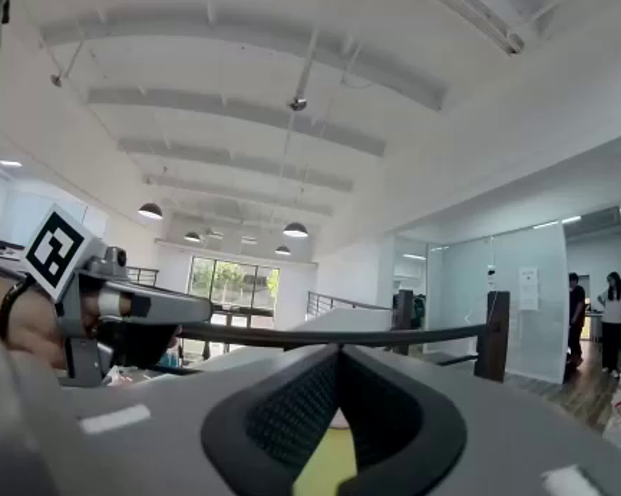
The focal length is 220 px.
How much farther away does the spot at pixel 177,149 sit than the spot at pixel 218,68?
Taking the spot at pixel 218,68 as the reference, the spot at pixel 177,149 is farther away by 191 centimetres.
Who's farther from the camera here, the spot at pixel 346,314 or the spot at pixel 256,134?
Between the spot at pixel 346,314 and the spot at pixel 256,134, the more distant from the lens is the spot at pixel 256,134.
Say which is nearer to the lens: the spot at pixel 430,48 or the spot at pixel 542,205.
Measured from the camera, the closer of the spot at pixel 430,48 and the spot at pixel 542,205 is the spot at pixel 430,48.
